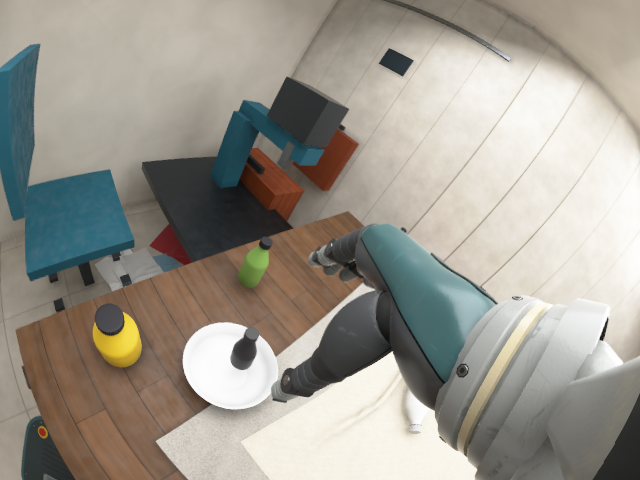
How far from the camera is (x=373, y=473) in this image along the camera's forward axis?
1.461 feet

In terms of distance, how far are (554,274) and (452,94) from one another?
4.171 ft

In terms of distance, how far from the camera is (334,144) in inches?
63.62

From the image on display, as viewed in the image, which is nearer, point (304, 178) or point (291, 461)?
point (291, 461)

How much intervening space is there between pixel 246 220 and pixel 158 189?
525mm

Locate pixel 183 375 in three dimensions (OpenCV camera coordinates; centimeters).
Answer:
(-31.5, 31.3, 45.4)

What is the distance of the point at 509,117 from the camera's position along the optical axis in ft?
3.311

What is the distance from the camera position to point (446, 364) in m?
0.060

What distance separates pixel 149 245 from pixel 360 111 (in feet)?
5.546

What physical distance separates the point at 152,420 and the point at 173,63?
163.8 centimetres

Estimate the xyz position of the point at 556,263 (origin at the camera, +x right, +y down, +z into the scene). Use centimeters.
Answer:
(143.9, 14.3, 102.0)

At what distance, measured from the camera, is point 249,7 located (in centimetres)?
101.3

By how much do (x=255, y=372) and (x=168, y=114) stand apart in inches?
62.00

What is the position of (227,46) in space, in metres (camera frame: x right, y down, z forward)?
(-0.588, -1.230, 1.166)

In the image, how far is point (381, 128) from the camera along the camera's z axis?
1.481 meters

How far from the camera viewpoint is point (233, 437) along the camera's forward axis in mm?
399

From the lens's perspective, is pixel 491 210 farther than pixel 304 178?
No

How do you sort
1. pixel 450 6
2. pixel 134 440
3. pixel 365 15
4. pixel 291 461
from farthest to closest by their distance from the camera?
pixel 365 15
pixel 450 6
pixel 291 461
pixel 134 440

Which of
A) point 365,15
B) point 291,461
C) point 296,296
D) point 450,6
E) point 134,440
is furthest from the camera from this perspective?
point 365,15

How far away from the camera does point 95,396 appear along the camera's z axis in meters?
0.293

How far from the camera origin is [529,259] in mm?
1129

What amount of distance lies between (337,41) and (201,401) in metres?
2.143

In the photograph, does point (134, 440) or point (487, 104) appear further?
point (487, 104)
